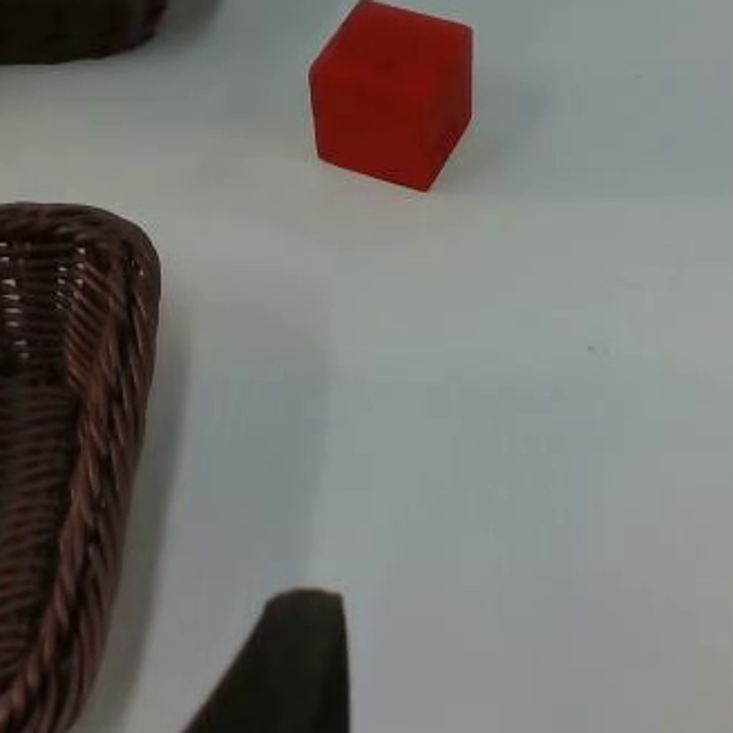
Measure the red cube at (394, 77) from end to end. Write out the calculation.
Real size ≈ 6.5 cm
Edges: (369, 174), (412, 12)
Size in the image = √((412 - 369)² + (174 - 12)²) = 168 px
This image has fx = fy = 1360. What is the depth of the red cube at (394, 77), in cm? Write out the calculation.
Distance from the camera = focal length × real size / size in the image = 1360 × 6.5 / 168 = 52.6 cm
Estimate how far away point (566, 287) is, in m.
0.505
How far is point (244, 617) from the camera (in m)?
0.423
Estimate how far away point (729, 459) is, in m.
0.453
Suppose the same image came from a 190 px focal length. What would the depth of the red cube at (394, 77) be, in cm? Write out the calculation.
Distance from the camera = focal length × real size / size in the image = 190 × 6.5 / 168 = 7.4 cm
